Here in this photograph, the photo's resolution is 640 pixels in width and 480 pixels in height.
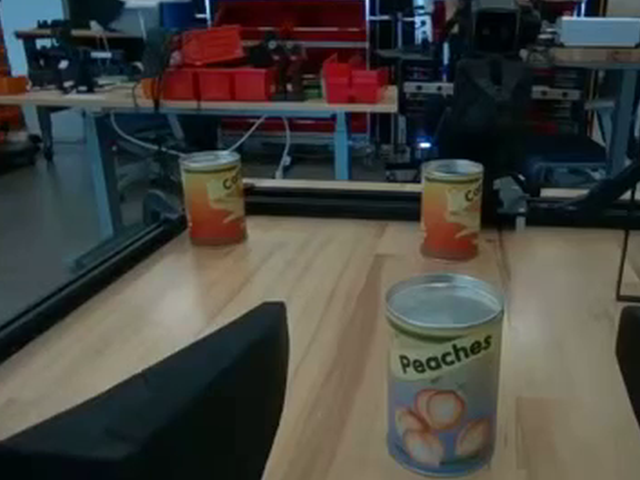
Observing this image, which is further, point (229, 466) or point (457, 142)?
point (457, 142)

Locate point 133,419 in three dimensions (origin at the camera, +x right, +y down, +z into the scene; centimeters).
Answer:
(-2.0, 1.9, 6.7)

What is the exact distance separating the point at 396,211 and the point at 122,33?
2.67 m

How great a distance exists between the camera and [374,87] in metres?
2.42

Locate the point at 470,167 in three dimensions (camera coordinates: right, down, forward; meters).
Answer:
(0.166, -0.080, 0.628)

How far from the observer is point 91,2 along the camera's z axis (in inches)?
161.47

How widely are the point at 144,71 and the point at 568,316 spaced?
2640mm

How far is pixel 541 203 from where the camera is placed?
2.464 feet

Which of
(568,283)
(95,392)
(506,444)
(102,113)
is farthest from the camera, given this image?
(102,113)

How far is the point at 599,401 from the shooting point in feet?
1.27

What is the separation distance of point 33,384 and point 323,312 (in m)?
0.23

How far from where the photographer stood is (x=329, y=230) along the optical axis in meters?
0.75

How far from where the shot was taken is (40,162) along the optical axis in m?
5.38

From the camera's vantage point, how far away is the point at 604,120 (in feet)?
8.72

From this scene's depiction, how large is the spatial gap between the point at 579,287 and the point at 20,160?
5.40 metres

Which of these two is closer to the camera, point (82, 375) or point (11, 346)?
point (82, 375)

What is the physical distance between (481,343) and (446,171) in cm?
35.2

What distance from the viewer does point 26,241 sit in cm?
352.4

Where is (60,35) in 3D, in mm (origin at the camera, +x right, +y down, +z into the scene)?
(-1254, -1010, 3100)

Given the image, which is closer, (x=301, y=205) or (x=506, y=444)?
(x=506, y=444)

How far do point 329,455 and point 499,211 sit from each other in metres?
0.46

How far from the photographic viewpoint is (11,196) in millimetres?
4407

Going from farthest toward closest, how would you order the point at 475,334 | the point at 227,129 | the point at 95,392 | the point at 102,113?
the point at 227,129 → the point at 102,113 → the point at 95,392 → the point at 475,334
